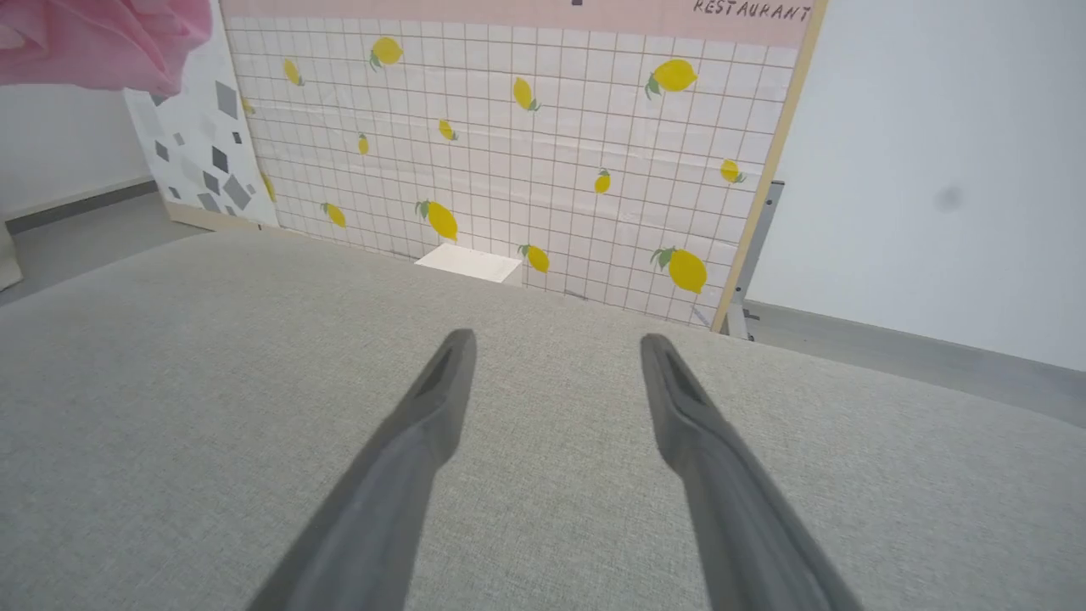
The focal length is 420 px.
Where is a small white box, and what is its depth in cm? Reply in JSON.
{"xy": [472, 260], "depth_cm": 100.6}
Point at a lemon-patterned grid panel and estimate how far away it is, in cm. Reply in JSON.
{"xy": [526, 128], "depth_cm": 85.5}
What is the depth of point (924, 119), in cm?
76.5
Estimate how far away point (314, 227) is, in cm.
120.6
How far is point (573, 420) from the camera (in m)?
0.289
